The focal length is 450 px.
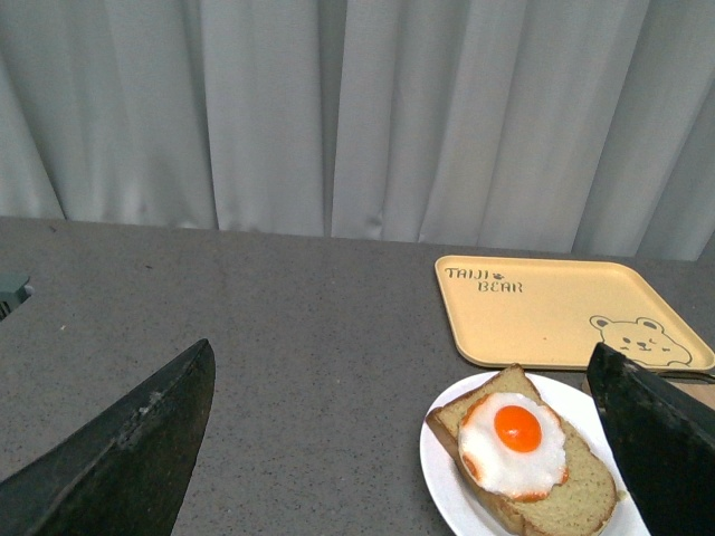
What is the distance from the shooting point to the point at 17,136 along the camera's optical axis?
2.134 feet

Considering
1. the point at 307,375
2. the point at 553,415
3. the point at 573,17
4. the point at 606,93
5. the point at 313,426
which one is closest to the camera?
the point at 553,415

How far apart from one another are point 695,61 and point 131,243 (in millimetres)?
827

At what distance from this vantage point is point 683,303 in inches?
24.92

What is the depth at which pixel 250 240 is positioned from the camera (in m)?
0.71

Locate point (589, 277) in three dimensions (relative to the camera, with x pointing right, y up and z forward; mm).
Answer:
(353, -4, 675)

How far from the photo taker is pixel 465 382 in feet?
1.43

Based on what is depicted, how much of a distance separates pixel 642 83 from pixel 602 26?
0.362ft

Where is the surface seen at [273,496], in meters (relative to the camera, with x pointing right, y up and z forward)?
(-0.067, -0.179, 0.357)

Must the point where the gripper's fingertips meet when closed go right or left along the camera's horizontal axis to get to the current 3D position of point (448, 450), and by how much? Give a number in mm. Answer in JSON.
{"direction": "right", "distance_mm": 66}

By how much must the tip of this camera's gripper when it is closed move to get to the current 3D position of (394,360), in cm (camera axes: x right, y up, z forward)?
(3.2, -7.7, 39.8)

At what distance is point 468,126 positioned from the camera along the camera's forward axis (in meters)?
0.61

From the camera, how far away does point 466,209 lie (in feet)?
2.27

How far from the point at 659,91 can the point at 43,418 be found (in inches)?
32.44

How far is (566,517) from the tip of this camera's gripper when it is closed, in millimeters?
312

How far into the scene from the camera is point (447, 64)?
22.98 inches

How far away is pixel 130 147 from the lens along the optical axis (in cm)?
66.9

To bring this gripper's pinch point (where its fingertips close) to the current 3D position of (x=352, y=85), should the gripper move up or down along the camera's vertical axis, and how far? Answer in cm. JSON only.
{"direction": "up", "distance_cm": 26.9}

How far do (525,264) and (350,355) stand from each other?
1.126ft

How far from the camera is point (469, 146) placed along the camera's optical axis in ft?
2.07

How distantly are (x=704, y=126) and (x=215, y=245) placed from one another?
2.427 ft

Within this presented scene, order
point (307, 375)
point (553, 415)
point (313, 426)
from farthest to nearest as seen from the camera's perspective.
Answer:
1. point (307, 375)
2. point (313, 426)
3. point (553, 415)

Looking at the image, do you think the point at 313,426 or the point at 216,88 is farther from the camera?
the point at 216,88

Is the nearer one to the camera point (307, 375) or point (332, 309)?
point (307, 375)

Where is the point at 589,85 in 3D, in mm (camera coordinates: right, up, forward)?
(308, 251, 587)

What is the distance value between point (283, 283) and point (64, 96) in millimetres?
412

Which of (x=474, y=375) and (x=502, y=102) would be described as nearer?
(x=474, y=375)
